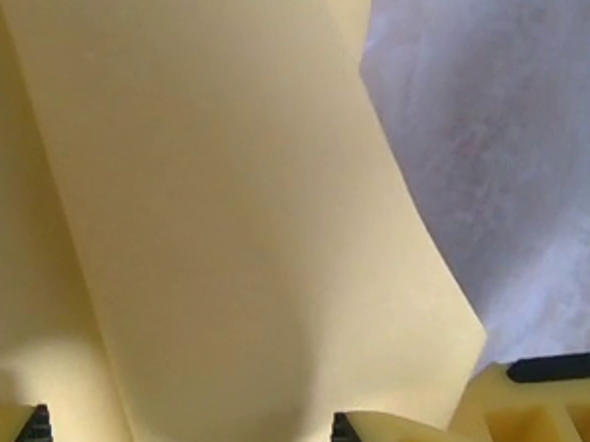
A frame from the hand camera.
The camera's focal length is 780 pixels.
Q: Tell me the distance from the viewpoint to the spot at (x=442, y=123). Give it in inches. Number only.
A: 6.5
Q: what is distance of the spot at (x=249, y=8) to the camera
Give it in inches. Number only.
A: 3.8
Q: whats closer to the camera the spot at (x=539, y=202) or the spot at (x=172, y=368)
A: spot at (x=172, y=368)
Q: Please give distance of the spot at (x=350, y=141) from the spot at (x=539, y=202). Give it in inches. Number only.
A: 5.4
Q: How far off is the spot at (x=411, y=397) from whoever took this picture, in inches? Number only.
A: 4.8
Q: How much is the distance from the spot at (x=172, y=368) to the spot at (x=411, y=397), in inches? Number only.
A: 1.5
